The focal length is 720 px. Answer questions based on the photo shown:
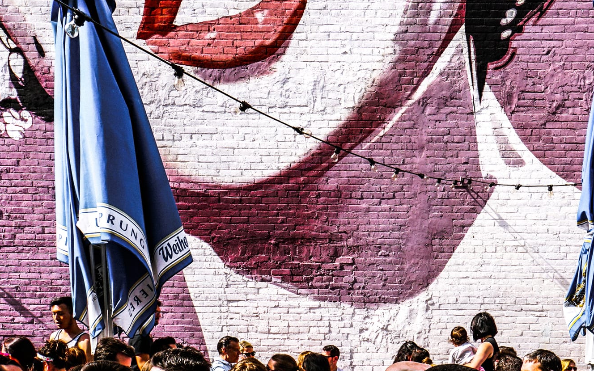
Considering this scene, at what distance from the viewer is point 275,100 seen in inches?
294

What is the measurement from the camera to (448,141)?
7318mm

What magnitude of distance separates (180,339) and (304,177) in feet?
6.97

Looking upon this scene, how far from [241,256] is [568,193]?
3423 mm

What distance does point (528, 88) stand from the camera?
722cm

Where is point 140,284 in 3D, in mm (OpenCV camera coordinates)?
(-961, 609, 4467)

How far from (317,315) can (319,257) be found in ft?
1.99

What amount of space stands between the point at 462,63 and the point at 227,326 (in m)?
3.66

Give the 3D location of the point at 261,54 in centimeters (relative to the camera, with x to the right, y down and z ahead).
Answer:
(-37, -137, 744)

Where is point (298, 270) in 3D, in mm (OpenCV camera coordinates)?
(18, 881, 7479)

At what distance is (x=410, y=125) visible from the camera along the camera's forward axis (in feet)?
24.1

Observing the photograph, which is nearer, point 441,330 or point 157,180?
point 157,180

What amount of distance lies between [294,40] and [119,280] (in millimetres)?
3827

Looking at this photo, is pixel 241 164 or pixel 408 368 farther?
pixel 241 164

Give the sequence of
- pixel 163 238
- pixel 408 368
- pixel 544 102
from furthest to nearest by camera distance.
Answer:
pixel 544 102 > pixel 163 238 > pixel 408 368

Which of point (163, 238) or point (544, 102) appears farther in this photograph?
point (544, 102)

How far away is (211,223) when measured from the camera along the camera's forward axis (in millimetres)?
7510

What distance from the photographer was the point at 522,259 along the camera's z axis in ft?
23.9

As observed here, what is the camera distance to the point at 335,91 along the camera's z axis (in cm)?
740

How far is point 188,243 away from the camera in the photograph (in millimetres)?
4701

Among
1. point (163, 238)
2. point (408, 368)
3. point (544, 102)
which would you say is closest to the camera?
point (408, 368)

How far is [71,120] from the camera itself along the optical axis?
4433mm

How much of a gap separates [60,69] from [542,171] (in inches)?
191
